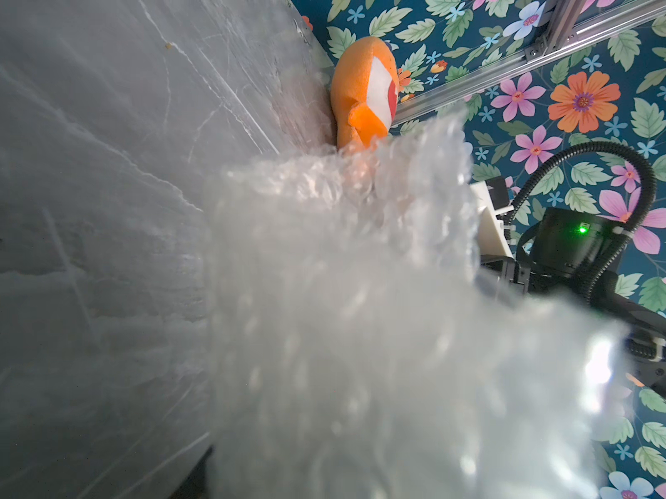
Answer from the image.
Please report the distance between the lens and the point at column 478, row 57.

0.575 metres.

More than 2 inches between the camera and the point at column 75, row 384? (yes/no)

Yes.

